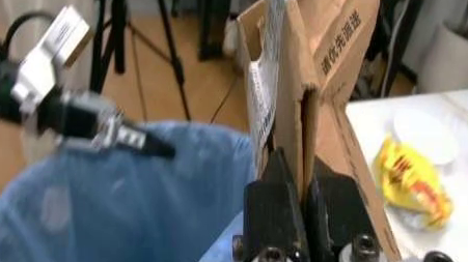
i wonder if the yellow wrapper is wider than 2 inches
Yes
